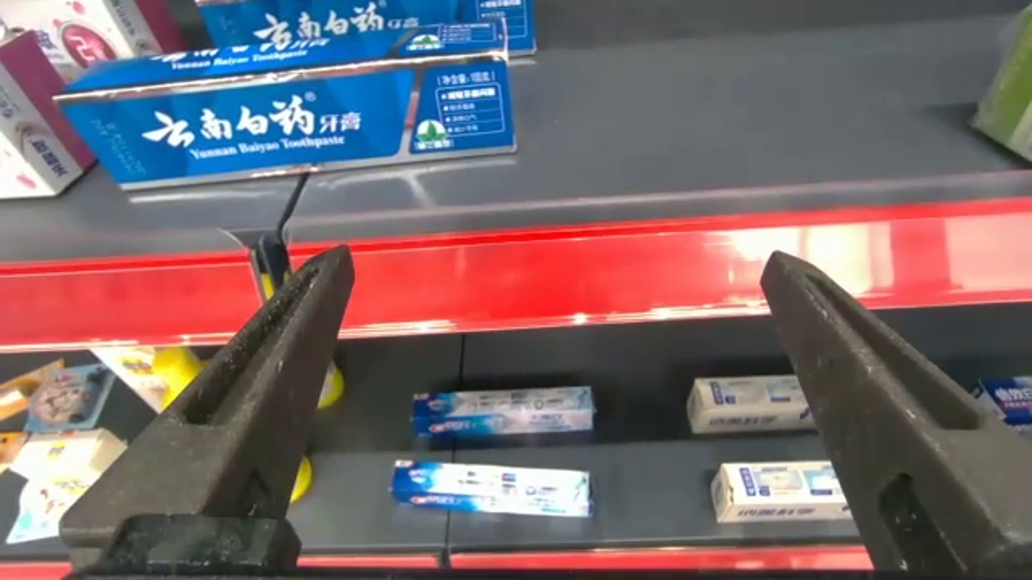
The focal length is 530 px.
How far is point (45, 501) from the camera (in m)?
0.560
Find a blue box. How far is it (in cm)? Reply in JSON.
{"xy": [532, 410], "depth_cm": 60.1}
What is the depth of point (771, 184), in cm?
20.8
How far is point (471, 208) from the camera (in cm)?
21.0
